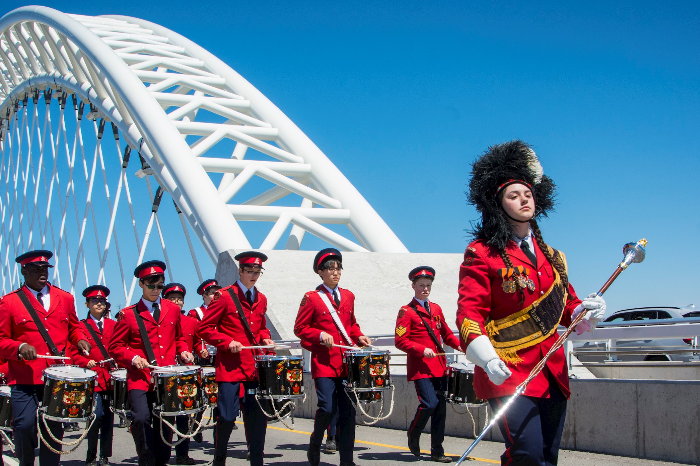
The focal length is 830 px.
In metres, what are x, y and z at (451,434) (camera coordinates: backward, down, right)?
(-10.46, 2.58, 1.30)

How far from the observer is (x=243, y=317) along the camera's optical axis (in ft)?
24.0

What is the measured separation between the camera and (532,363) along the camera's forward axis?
3.98 meters

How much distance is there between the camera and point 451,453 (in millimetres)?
8839

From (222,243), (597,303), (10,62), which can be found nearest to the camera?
(597,303)

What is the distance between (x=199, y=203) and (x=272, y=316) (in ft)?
20.3

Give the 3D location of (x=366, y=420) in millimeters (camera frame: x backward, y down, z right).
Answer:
(-12005, 2749, 244)

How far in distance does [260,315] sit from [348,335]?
839 mm

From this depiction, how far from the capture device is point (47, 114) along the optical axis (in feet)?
108

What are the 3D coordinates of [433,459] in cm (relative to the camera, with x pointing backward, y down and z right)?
(-820, 227, 84)

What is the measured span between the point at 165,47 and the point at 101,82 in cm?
314

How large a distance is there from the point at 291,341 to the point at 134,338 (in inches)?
250

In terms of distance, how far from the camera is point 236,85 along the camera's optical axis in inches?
1055

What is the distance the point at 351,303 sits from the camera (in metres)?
7.95

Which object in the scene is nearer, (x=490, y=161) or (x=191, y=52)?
(x=490, y=161)

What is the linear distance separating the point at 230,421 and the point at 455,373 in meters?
2.33

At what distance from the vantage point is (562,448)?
8.74 m

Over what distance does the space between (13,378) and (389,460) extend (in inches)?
148

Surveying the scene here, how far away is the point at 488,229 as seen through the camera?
420cm

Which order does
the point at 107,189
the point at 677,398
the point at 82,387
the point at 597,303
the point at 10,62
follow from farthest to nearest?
the point at 10,62
the point at 107,189
the point at 677,398
the point at 82,387
the point at 597,303

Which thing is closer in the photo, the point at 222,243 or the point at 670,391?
the point at 670,391

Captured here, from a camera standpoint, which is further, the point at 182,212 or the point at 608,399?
the point at 182,212

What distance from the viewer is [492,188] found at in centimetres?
429
